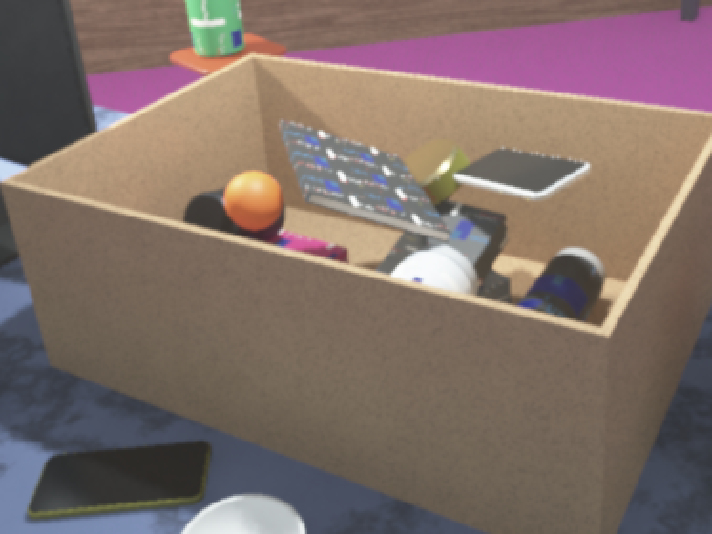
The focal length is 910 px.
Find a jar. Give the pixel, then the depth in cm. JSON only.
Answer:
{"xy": [567, 287], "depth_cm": 92.3}

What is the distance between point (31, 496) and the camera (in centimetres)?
82.9

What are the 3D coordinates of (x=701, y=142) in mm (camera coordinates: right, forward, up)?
(351, 900, 126)

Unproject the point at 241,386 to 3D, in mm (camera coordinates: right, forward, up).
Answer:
(-102, 837, -106)

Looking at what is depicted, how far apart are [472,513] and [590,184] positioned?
408 millimetres

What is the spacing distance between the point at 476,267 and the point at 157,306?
315 millimetres

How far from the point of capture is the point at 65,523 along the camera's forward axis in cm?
80.8

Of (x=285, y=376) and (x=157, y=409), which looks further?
(x=157, y=409)

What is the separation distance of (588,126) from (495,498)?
424 mm

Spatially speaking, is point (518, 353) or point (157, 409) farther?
point (157, 409)

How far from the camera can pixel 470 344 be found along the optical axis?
0.664 m

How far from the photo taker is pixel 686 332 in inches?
34.34

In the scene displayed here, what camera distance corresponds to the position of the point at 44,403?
3.107ft

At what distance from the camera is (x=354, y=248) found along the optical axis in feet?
3.765

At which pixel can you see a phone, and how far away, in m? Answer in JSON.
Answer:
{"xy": [121, 479], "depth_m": 0.834}

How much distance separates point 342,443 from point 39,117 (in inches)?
21.45

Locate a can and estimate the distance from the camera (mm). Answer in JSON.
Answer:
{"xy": [438, 168], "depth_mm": 955}

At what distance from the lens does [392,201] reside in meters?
0.863

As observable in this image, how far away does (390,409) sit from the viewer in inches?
29.33
